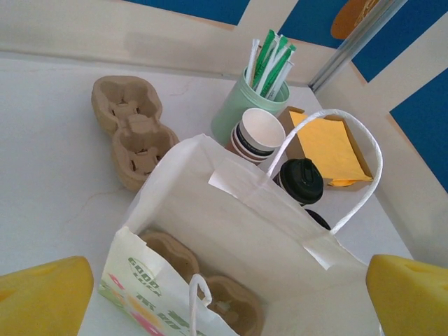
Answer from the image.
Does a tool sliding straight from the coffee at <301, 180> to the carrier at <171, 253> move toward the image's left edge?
yes
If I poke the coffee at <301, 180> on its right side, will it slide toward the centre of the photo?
yes
